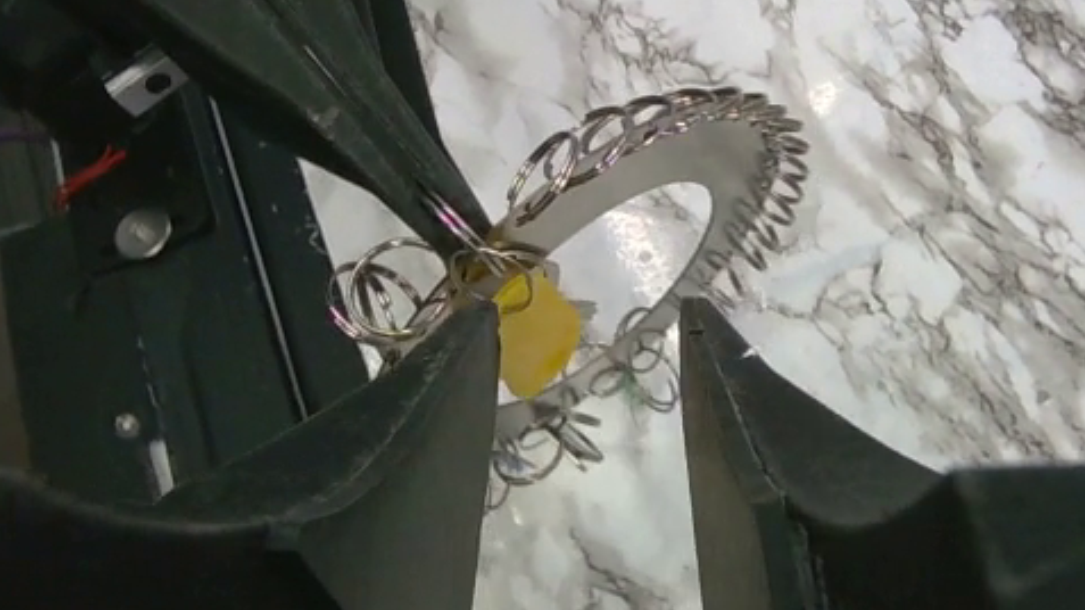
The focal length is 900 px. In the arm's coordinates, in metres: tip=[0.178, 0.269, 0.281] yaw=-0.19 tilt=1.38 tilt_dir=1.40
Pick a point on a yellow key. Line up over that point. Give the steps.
Yellow key: pixel (537, 319)
Going straight down, the gripper lands at: (651, 548)
Error right in the picture ≈ -0.016 m
Error up in the picture ≈ 0.017 m
Picture right, in the arm's axes = (cos(yaw), sin(yaw)) = (cos(-0.19), sin(-0.19)) = (0.982, -0.189)
Picture up, in the arm's axes = (-sin(yaw), cos(yaw)) = (0.189, 0.982)
Move = error right × picture right + error up × picture up = -0.016 × (0.982, -0.189) + 0.017 × (0.189, 0.982) = (-0.012, 0.020) m
Target = tip + move = (0.178, 0.269) + (-0.012, 0.020) = (0.166, 0.289) m
Distance to move = √((-0.012)² + 0.020²) = 0.023 m
Already lined up (within 0.02 m)? 0.023 ≥ 0.02, so no
